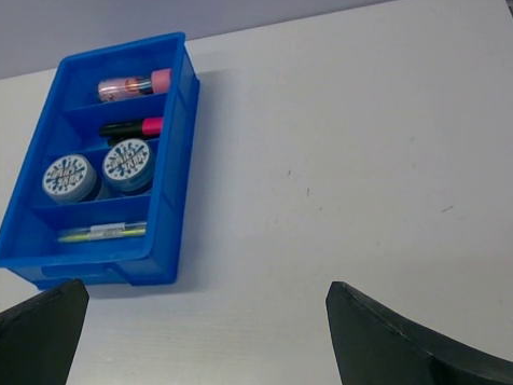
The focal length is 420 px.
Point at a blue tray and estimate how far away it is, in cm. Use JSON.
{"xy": [78, 132], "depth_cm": 63.2}
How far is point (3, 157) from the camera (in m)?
0.683
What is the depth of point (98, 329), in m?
0.486
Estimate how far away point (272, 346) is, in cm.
42.3
